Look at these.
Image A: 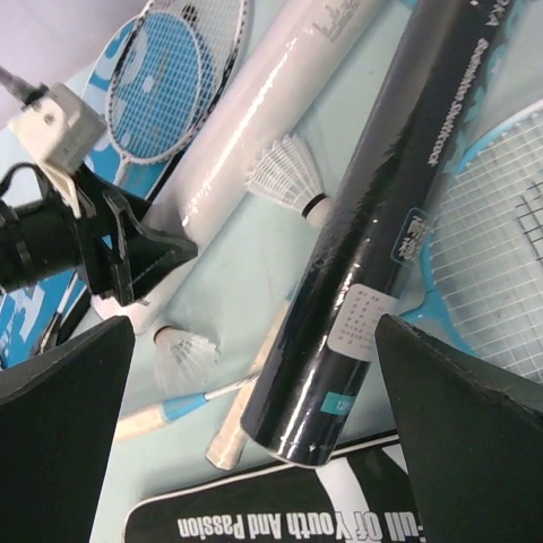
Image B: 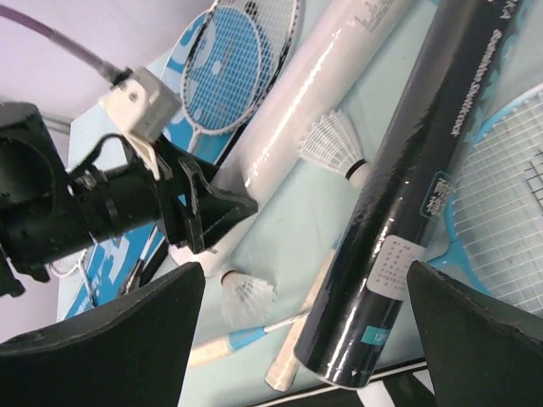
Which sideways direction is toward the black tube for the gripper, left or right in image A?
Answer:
right
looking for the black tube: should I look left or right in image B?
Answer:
right
